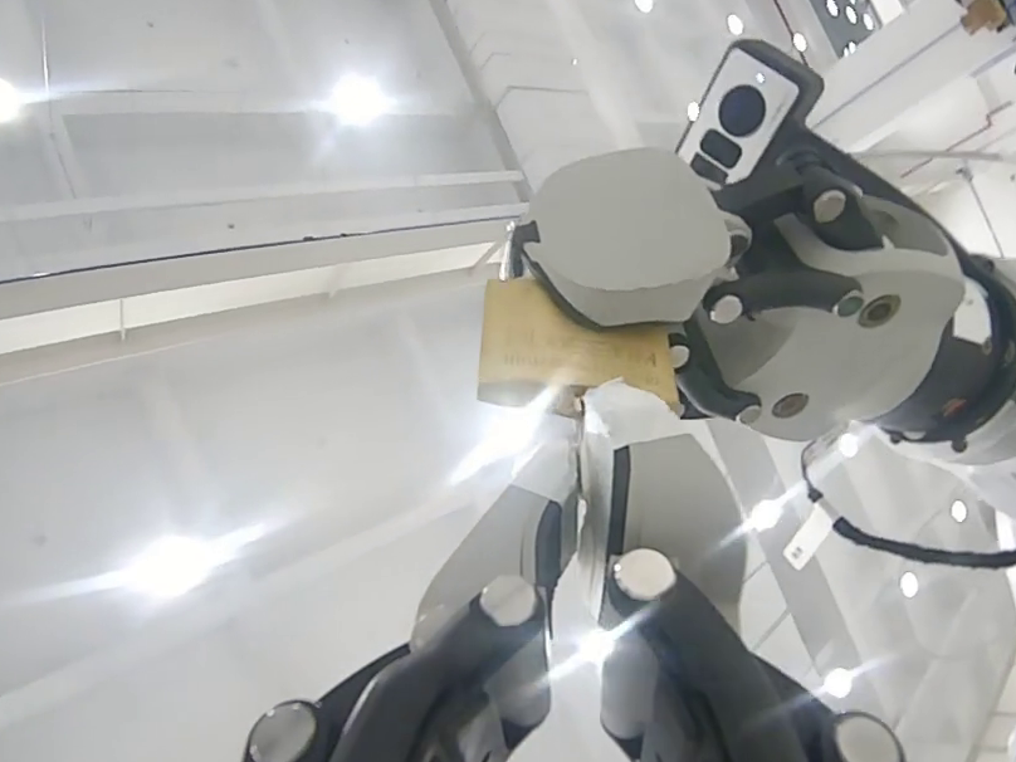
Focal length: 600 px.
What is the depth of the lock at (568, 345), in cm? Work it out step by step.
True size ≈ 5.4 cm
Opposite edges: (482, 339), (671, 354)
Size in the image = √((671 − 482)² + (354 − 339)²) = 190 px
Depth = focal length × true size ÷ size in the image = 600 × 5.4 ÷ 190 = 17.1 cm
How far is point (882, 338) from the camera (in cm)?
20.4
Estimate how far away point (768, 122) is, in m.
0.20
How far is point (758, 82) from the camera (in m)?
0.20
